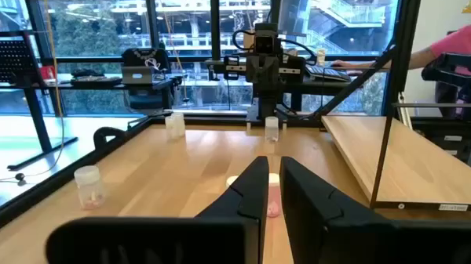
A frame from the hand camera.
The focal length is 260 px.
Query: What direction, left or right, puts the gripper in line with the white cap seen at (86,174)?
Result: That's left.
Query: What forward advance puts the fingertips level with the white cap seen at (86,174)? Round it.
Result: It's 24 centimeters.
